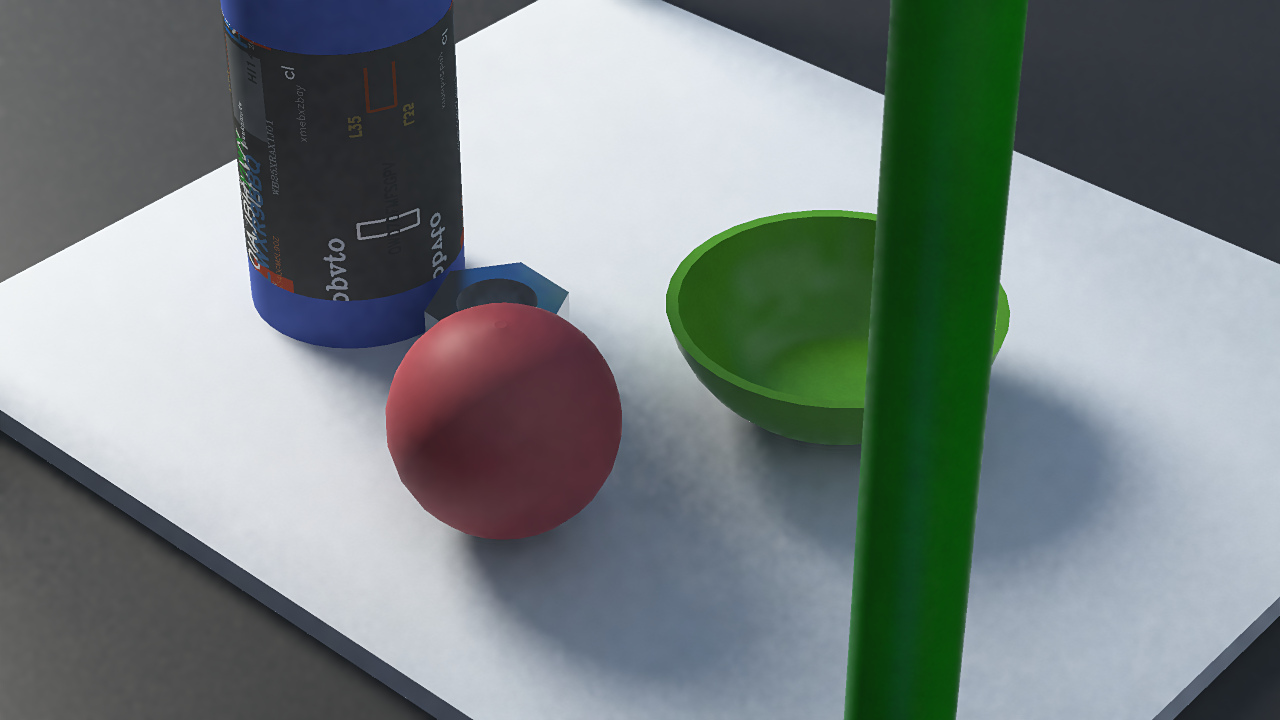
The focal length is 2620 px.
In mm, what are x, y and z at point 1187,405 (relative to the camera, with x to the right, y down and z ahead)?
(136, 11, 653)

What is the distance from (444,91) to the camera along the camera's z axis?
64.7 centimetres

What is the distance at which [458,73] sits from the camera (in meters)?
0.785

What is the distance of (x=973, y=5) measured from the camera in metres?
0.368

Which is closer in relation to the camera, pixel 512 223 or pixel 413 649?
pixel 413 649

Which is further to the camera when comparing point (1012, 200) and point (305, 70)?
point (1012, 200)

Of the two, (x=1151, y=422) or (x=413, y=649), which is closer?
(x=413, y=649)

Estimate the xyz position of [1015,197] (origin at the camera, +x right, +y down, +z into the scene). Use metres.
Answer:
(0.105, -0.045, 0.730)

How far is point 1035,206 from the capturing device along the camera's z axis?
0.726m

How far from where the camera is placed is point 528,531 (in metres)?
0.594

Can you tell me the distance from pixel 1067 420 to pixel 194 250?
0.238 metres

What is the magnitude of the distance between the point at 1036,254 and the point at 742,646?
6.96 inches

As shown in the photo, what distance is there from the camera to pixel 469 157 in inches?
29.40

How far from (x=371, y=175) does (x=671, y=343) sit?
0.090m

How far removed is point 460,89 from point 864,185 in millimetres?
127

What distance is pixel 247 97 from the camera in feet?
2.097

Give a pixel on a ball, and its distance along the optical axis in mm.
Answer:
(503, 421), 576 mm

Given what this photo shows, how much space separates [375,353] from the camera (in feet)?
2.200
